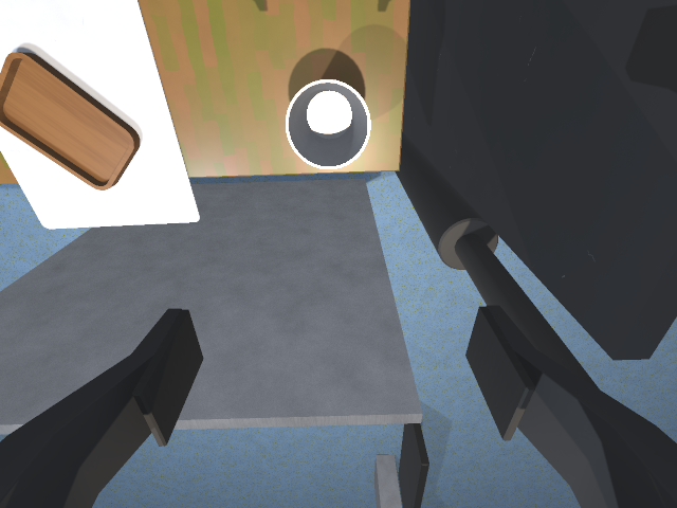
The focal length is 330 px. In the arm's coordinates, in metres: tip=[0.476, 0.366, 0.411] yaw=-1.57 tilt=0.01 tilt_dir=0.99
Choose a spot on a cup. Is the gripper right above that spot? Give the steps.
Cup: at (328, 124)
Spot straight below the gripper: (335, 127)
Offset right in the picture: about -0.009 m
Offset up in the picture: about 0.003 m
Picture right, in the arm's axes = (cos(yaw), sin(yaw)) = (cos(-1.57), sin(-1.57)) = (0.001, -1.000)
Picture up, in the arm's axes = (-sin(yaw), cos(yaw)) = (1.000, 0.001)
Move = offset right * picture right + offset up * picture up = -0.009 * (0.001, -1.000) + 0.003 * (1.000, 0.001) = (0.003, 0.009) m
Target = tip + move = (0.476, 0.366) + (0.003, 0.009) = (0.479, 0.375) m
Length of the move = sqrt(0.003^2 + 0.009^2) = 0.009 m
Lined up (within 0.02 m)? 0.009 < 0.02, so yes
